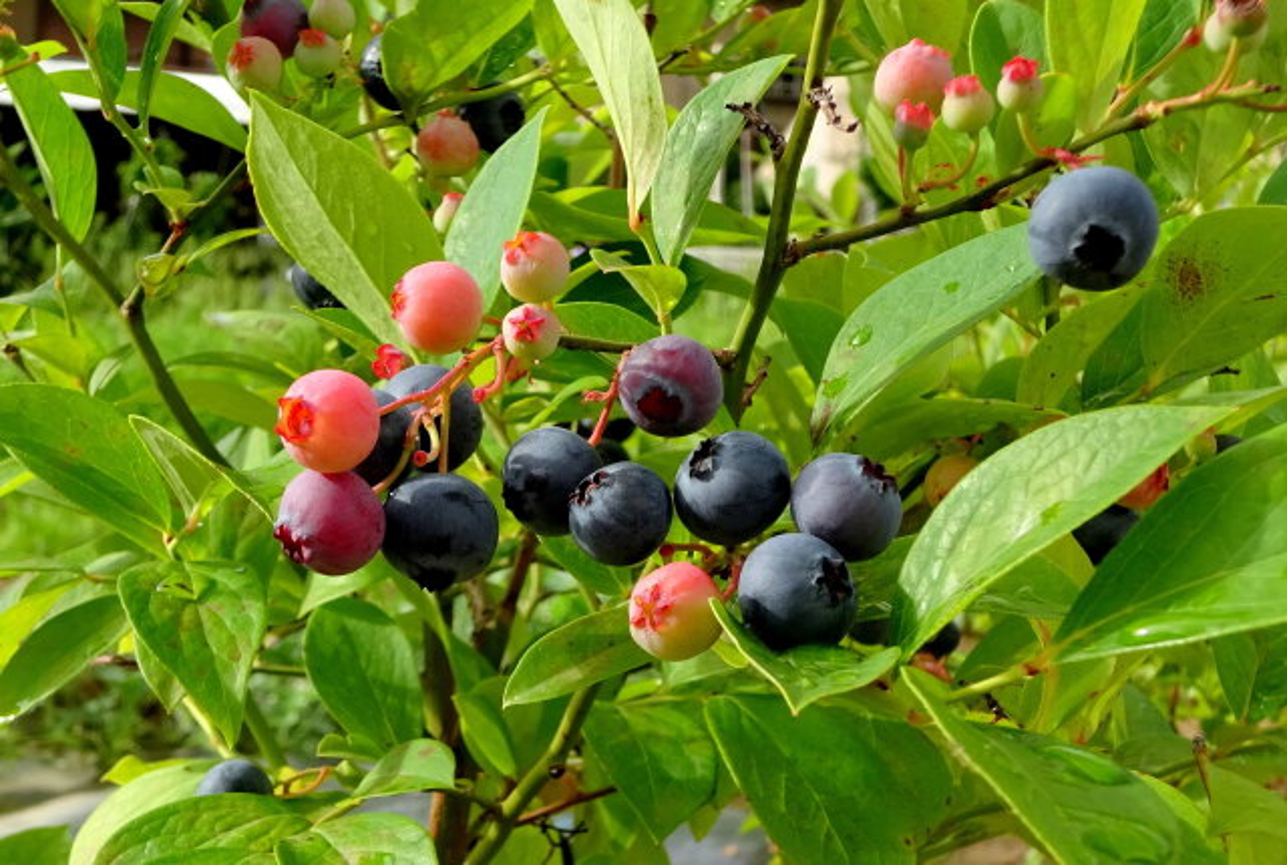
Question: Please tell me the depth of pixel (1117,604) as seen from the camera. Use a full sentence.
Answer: As far as I can tell, pixel (1117,604) is 247 millimeters from the camera.

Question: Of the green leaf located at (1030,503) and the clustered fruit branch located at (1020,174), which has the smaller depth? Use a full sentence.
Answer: When the green leaf located at (1030,503) and the clustered fruit branch located at (1020,174) are compared by distance to the camera, the closer is the green leaf.

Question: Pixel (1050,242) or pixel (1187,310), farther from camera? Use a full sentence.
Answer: Between pixel (1050,242) and pixel (1187,310), the greater distance from the camera belongs to pixel (1187,310).

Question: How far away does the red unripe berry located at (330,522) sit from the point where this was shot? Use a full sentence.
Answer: The scene depth at the red unripe berry located at (330,522) is 255 millimeters.

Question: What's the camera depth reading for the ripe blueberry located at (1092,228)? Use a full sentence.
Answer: The camera sees the ripe blueberry located at (1092,228) at a depth of 255 millimeters.

